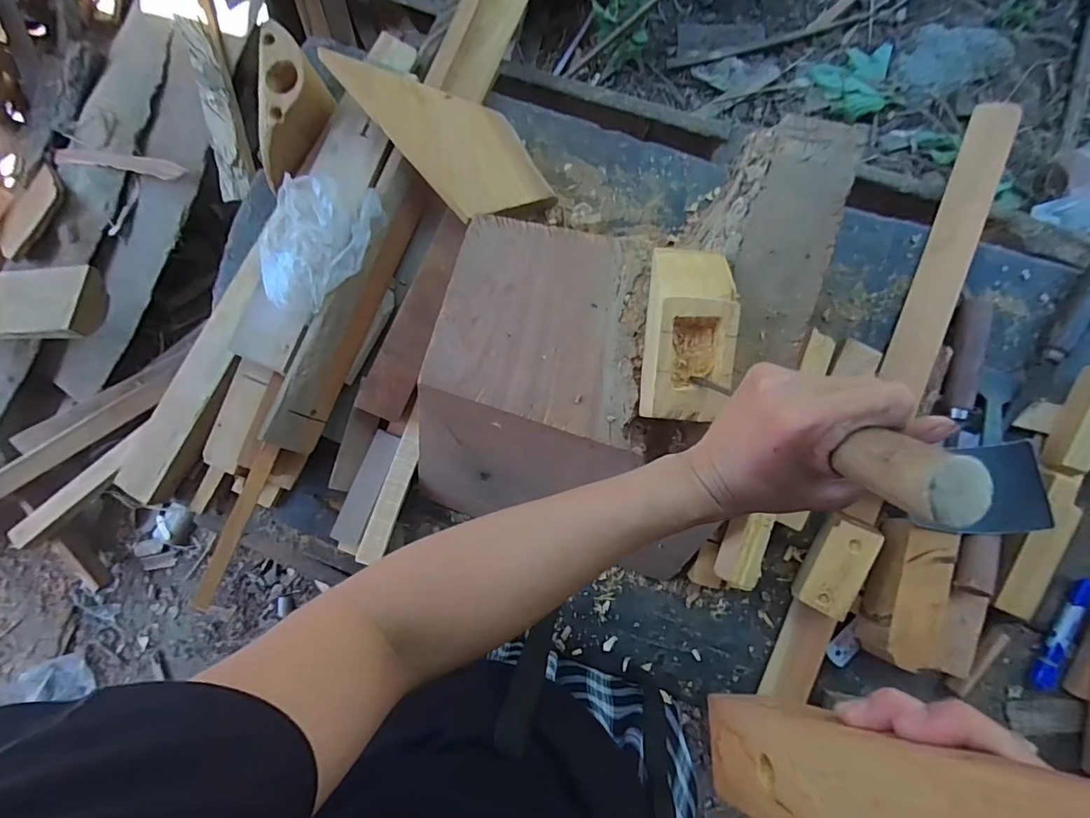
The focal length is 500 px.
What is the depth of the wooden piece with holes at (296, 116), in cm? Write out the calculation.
Endpoints: (273, 20), (273, 191)
Real span ~ 19.4 cm
Span in pixels = 191 - 20 = 171 px
Depth = focal length * real span / span in pixels = 500 * 19.4 / 171 = 56.7 cm
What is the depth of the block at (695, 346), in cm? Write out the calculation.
Endpoints: (699, 250), (682, 421)
Real span ~ 14.7 cm
Span in pixels = sqrt((699 - 682)**2 + (421 - 250)**2) = 172 px
Depth = focal length * real span / span in pixels = 500 * 14.7 / 172 = 42.7 cm
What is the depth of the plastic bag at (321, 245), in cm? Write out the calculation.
Endpoints: (334, 179), (282, 311)
Real span ~ 15.0 cm
Span in pixels = sqrt((334 - 282)**2 + (311 - 179)**2) = 142 px
Depth = focal length * real span / span in pixels = 500 * 15.0 / 142 = 52.8 cm
